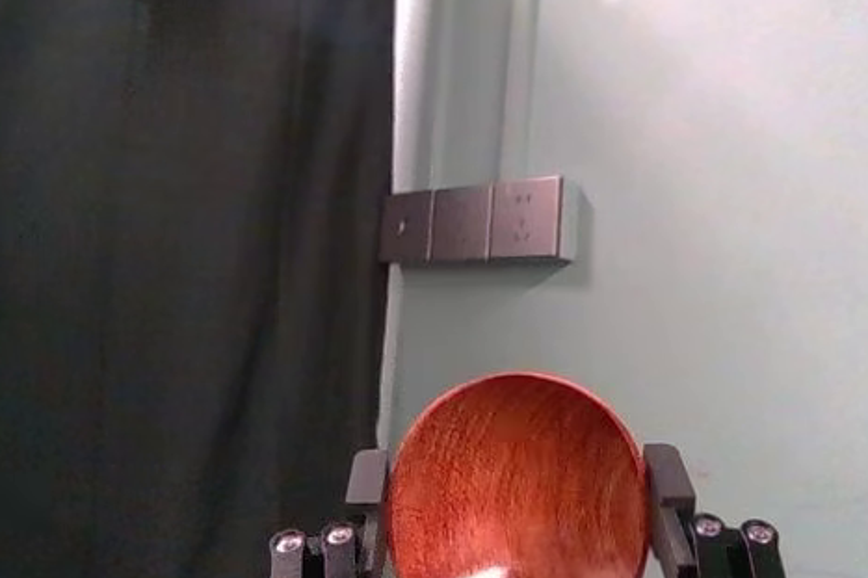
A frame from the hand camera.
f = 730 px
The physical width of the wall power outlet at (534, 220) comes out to 0.094 m.
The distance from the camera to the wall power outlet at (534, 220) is 0.780 m.
